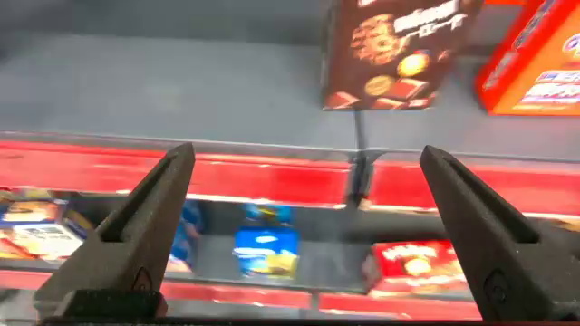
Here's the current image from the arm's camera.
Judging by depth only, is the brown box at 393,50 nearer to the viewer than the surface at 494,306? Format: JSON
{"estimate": false}
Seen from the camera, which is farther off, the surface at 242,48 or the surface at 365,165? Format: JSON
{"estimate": "surface at 242,48"}
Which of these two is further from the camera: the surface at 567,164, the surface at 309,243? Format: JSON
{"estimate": "surface at 309,243"}
